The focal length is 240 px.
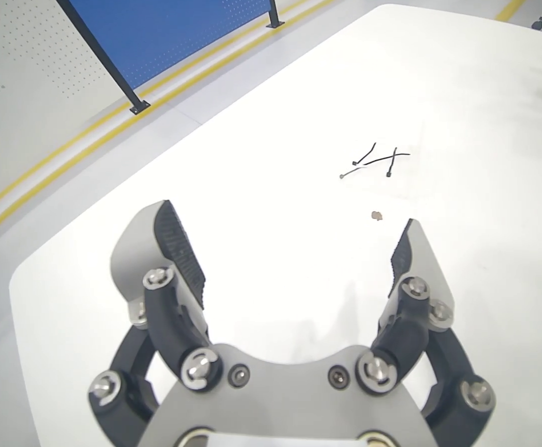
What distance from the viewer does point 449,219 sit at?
0.803ft

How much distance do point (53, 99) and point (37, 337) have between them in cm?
188.8

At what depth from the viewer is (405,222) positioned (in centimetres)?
25.6

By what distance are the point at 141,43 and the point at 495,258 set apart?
221.3 centimetres

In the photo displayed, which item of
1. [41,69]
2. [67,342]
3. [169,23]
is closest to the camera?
[67,342]

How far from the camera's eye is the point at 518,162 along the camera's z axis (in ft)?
0.837

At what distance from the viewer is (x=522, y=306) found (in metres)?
0.188

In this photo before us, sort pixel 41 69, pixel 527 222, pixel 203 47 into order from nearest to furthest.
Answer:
pixel 527 222, pixel 41 69, pixel 203 47

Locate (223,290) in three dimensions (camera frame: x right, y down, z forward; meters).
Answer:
(-0.051, 0.072, 0.264)

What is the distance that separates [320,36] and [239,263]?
2328 mm

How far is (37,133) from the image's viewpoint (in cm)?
154.5

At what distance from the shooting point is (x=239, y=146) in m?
0.380

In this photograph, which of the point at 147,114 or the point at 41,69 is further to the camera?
the point at 147,114

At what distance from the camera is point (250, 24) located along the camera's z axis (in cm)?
211.5

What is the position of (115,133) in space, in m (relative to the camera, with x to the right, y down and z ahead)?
(-1.128, -0.648, 1.721)

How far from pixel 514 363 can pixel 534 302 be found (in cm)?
5.9

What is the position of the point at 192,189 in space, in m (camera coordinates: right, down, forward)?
(-0.114, -0.050, 0.353)

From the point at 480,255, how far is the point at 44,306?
50.2 centimetres

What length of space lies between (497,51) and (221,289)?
0.619m

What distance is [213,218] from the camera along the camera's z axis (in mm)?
318

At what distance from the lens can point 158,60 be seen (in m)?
1.739

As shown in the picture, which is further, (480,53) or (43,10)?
(43,10)
